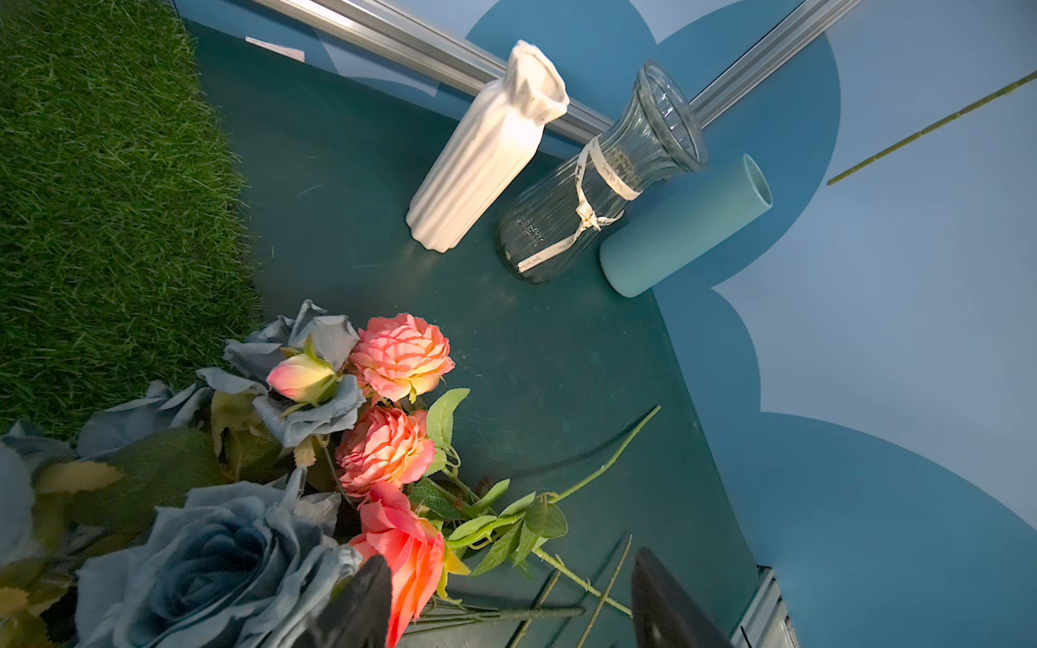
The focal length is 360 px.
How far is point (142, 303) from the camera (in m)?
0.214
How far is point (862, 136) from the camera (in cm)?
48.2
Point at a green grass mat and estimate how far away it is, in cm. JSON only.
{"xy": [102, 196], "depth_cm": 21.7}
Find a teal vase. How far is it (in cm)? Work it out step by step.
Location: (685, 225)
Endpoints: (666, 197), (703, 253)
Size in pixels = √((703 − 666)² + (253 − 197)²) = 67 px
Physical size ≈ 8.5 cm
Distance from the camera = focal length × physical size / size in pixels = 360 × 8.5 / 67 = 45.7 cm
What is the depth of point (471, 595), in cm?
29.5
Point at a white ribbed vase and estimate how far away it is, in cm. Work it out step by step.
Location: (488, 152)
Endpoints: (418, 241), (552, 63)
Size in pixels = √((552 − 418)² + (241 − 63)²) = 223 px
Physical size ≈ 17.9 cm
Distance from the camera = focal length × physical size / size in pixels = 360 × 17.9 / 223 = 28.9 cm
